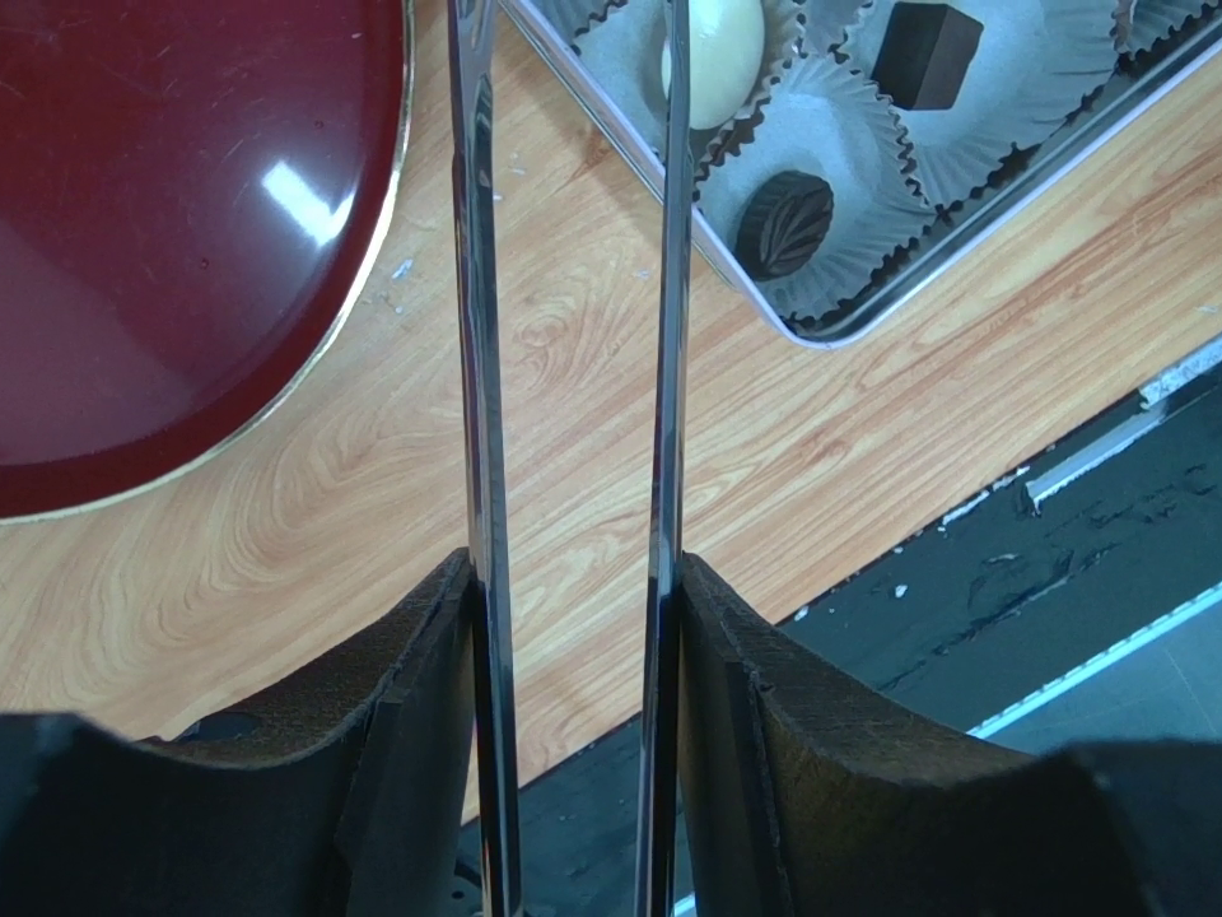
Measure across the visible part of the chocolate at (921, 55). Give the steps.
Actual size ≈ 2.5 cm
Edge pixels: (883, 43), (966, 69)
Size in the image = √((966 - 883)² + (69 - 43)²) = 87 px
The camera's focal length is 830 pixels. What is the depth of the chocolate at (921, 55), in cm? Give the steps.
Depth = focal length · actual size / size in the image = 830 · 2.5 / 87 = 23.9 cm
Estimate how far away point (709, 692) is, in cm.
10.0
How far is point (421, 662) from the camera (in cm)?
9.2
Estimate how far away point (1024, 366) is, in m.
0.311
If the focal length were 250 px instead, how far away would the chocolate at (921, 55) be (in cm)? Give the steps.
Depth = focal length · actual size / size in the image = 250 · 2.5 / 87 = 7.2 cm
